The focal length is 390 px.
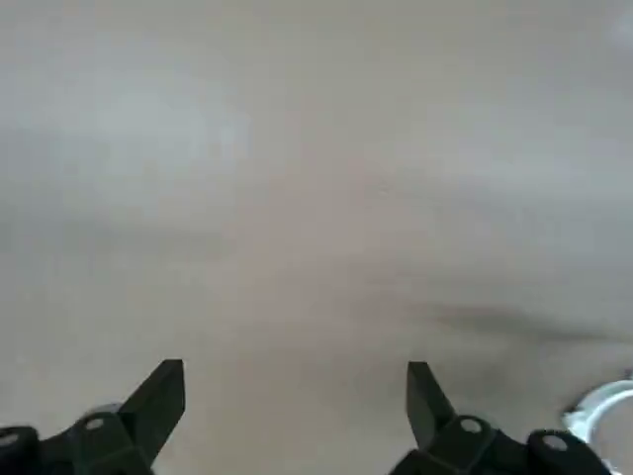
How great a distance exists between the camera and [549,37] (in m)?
0.396

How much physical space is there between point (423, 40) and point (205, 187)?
28.1 centimetres

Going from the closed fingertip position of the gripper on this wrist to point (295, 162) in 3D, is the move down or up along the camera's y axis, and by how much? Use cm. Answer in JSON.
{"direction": "up", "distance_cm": 13.9}

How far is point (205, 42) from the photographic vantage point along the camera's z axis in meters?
0.399

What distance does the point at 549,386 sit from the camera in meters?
0.471

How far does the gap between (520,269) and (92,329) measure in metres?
0.513

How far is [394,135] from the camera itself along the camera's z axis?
415mm

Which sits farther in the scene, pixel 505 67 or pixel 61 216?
pixel 61 216

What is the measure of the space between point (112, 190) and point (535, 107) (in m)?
0.473

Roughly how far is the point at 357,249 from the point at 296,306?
0.322 ft

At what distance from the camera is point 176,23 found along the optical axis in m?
0.395

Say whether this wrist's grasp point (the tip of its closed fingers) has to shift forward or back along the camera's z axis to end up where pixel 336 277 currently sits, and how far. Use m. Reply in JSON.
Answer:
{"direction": "forward", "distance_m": 0.290}

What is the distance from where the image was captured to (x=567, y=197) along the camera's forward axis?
0.427m

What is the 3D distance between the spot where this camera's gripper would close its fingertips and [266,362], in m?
0.330

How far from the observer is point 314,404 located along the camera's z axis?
0.477 m

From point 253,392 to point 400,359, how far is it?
0.185 m

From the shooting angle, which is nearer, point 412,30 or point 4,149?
point 412,30

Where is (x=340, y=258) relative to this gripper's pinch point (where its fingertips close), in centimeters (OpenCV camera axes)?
(3.4, -3.3, 28.6)

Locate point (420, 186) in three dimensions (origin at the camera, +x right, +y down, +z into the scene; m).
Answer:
(0.114, -0.063, 0.426)

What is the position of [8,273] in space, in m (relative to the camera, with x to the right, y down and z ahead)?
(-0.365, 0.036, 0.448)

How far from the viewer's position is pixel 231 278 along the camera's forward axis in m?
0.447

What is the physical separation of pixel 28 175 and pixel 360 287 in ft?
1.299

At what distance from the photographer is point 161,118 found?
1.356 feet

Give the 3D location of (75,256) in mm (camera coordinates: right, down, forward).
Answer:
(-282, 16, 444)
